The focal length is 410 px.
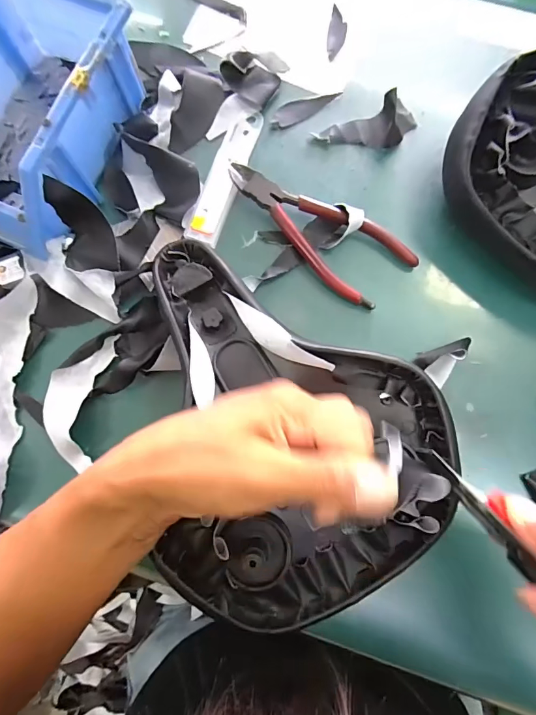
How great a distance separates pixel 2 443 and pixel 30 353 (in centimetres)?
6.7

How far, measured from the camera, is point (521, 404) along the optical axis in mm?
304

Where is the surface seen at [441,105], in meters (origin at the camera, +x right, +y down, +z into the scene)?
(0.146, -0.212, 0.345)

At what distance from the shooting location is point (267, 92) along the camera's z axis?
1.136 feet

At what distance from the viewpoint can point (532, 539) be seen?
191 millimetres

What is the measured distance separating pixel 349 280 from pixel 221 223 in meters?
0.110

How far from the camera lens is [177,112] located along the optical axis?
331mm

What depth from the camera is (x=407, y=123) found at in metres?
0.343

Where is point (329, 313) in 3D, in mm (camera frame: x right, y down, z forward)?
(47, -34, 313)

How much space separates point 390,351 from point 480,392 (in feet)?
0.236

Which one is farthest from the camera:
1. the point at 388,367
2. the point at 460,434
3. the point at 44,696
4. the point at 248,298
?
the point at 44,696

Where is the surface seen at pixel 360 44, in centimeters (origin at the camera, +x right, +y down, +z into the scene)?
(8.1, -27.4, 35.8)

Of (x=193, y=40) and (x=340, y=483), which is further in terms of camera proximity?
(x=193, y=40)

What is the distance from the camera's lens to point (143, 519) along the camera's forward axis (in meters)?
0.189

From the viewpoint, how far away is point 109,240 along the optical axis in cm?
31.2

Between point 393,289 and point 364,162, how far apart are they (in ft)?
0.372

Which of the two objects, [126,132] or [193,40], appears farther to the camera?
[193,40]

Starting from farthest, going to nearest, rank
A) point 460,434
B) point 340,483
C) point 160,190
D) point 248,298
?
1. point 160,190
2. point 460,434
3. point 248,298
4. point 340,483

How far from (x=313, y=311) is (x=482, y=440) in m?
0.154

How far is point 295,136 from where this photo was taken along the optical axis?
342mm

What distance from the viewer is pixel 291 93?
0.348m

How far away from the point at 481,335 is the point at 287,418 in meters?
0.201

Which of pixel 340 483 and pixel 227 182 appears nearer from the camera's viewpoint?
pixel 340 483
